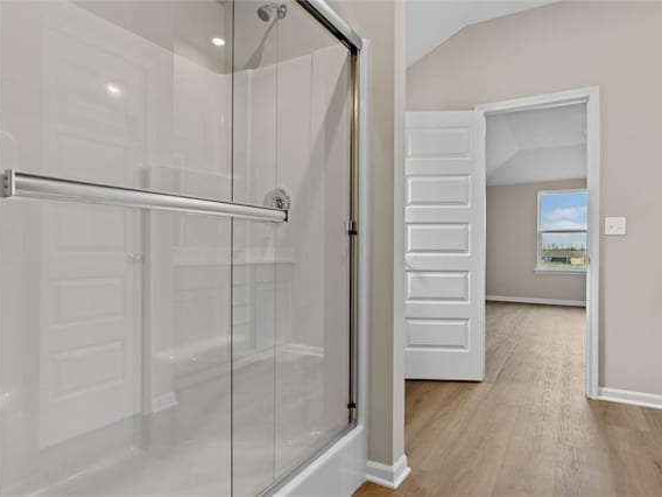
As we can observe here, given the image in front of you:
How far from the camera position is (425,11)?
125 inches

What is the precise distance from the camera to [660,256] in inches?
102

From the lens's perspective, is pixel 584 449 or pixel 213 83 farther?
pixel 584 449

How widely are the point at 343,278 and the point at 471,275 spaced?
5.35ft

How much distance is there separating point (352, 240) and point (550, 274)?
22.6 ft

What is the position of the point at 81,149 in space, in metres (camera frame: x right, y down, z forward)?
(-0.65, -0.26, 1.16)

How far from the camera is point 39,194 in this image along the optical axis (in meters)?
0.89

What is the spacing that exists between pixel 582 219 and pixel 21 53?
26.5ft

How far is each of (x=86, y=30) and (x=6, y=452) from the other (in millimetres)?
1070

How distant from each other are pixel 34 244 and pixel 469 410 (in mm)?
2323

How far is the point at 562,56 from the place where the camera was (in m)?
2.95

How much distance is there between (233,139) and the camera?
1.53 m

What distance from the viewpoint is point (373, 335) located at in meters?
1.81

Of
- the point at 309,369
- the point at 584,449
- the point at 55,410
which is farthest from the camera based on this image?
the point at 584,449

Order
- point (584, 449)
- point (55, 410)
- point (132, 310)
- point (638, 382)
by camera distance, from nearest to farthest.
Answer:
1. point (55, 410)
2. point (132, 310)
3. point (584, 449)
4. point (638, 382)

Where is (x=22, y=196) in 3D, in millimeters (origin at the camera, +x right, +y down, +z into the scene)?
(-610, -103, 886)

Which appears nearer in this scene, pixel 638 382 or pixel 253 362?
pixel 253 362

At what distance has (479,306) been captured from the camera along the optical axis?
3075mm

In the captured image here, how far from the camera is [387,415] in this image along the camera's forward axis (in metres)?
1.78

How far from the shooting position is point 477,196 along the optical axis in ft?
10.1

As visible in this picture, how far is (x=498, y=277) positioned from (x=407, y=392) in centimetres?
581

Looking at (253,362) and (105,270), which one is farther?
(253,362)

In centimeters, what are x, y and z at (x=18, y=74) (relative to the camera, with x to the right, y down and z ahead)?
(-69, -38, 98)
